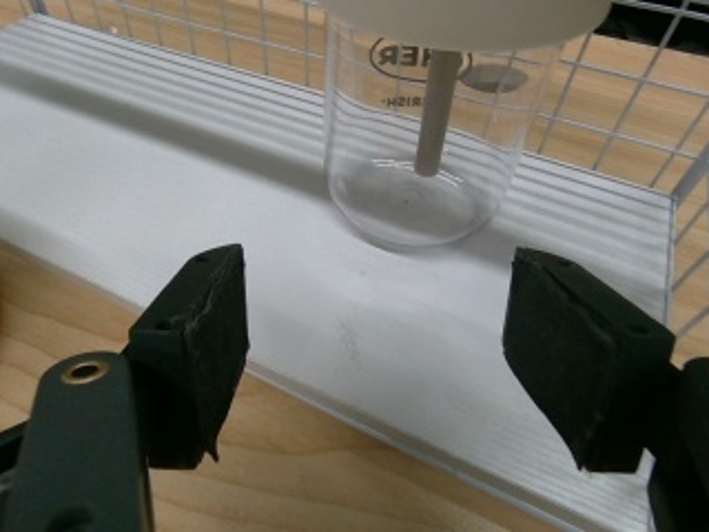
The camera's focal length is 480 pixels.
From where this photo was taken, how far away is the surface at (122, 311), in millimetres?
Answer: I'd say 184 millimetres.
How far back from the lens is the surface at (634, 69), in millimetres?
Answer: I'd estimate 313 millimetres.
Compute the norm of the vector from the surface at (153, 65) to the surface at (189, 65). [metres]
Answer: Straight line: 0.020 metres.
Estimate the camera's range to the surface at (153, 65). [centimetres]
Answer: Roughly 27.0 centimetres from the viewpoint.
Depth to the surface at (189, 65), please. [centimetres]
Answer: Its depth is about 27.1 centimetres.
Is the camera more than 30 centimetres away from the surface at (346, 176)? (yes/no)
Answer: no
